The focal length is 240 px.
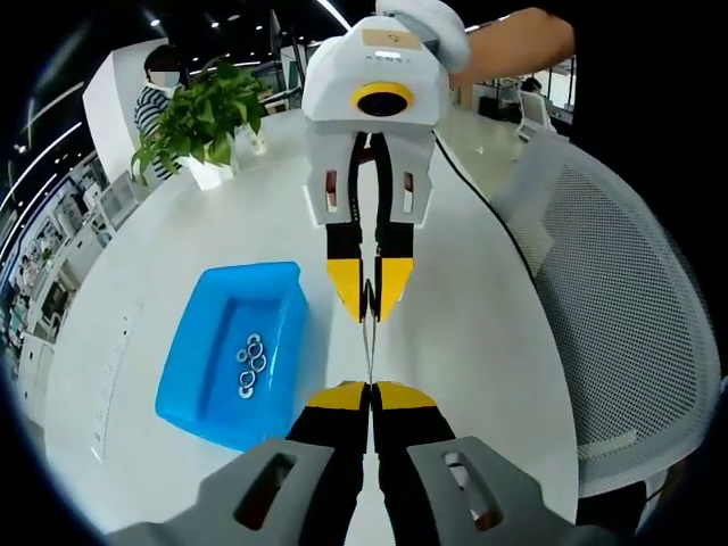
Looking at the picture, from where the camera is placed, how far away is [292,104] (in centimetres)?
179.5

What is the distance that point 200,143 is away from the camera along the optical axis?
1.242 feet

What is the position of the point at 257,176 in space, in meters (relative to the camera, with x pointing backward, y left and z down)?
(-0.510, 0.271, -0.236)

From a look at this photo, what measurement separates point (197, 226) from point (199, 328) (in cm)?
30.2

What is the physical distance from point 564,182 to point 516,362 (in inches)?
8.92

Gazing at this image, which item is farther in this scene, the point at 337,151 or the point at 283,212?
the point at 283,212

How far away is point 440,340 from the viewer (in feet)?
0.68

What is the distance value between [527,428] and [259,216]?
46.1cm

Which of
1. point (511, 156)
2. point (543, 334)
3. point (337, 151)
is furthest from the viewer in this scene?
point (511, 156)

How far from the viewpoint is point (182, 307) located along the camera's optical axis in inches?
10.12

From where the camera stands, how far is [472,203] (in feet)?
1.14

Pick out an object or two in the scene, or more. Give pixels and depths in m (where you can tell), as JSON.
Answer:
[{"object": "container", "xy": [188, 375], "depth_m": 0.169}, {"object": "tweezers", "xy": [367, 346]}, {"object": "mesh chair", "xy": [615, 284]}]

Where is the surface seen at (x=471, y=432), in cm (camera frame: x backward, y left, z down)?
(-14.6, -8.1, 12.6)

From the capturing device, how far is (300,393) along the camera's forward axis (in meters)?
0.18

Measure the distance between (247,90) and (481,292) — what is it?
0.61 meters

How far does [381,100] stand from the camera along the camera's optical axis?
0.282 feet

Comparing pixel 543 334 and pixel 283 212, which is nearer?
pixel 543 334

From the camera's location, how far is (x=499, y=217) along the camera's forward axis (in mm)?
316
